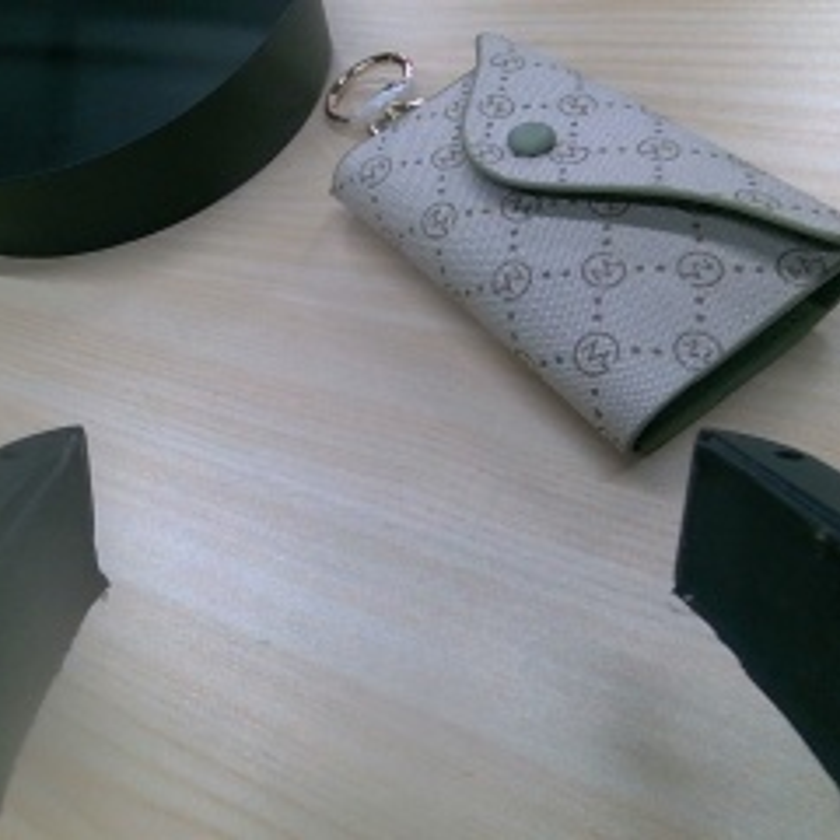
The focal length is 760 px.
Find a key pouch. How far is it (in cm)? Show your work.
Position in the image: (607, 246)
Endpoints: (495, 337), (681, 128)
Apparent span = sqrt((681 - 495)**2 + (337 - 128)**2) = 280 px
Actual span ~ 6.0 cm
Distance = focal length * actual span / apparent span = 760 * 6.0 / 280 = 16.3 cm
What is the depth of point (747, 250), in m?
0.15
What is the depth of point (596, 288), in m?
0.15
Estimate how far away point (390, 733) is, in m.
0.14
